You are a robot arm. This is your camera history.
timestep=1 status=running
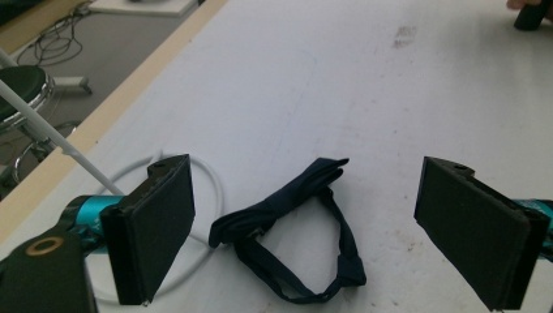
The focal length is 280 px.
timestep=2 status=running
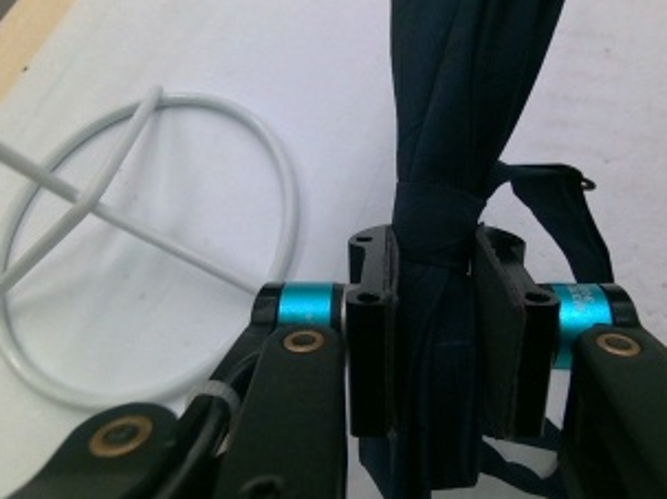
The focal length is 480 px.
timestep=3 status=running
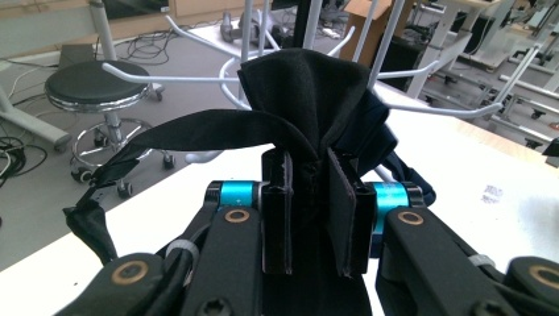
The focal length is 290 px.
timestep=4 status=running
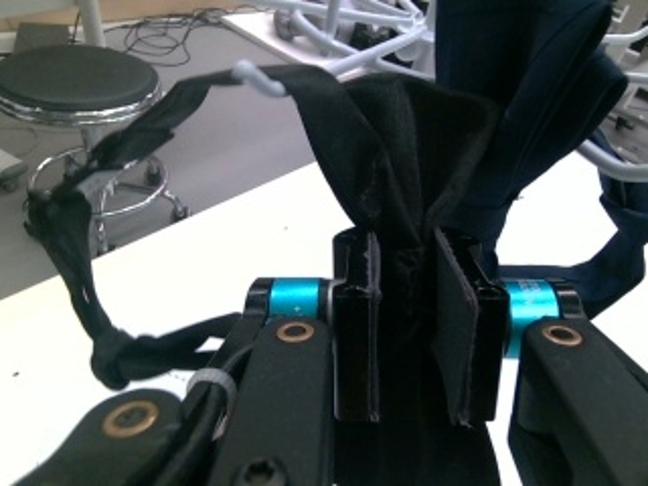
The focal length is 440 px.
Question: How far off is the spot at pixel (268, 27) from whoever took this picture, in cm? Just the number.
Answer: 242.3

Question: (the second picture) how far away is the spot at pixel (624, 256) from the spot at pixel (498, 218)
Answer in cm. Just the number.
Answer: 4.4

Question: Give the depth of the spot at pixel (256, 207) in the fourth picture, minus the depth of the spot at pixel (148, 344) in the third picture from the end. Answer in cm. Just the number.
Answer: 21.9

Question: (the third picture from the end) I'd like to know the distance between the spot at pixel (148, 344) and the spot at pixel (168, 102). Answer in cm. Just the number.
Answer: 11.0

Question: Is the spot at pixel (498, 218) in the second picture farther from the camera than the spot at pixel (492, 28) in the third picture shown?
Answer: No.

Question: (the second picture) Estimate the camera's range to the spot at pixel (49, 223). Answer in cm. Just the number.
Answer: 22.4

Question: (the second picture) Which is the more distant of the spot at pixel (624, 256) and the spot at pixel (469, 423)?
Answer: spot at pixel (624, 256)

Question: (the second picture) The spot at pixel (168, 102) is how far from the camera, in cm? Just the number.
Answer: 22.7

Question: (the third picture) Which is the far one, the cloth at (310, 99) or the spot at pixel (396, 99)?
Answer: spot at pixel (396, 99)

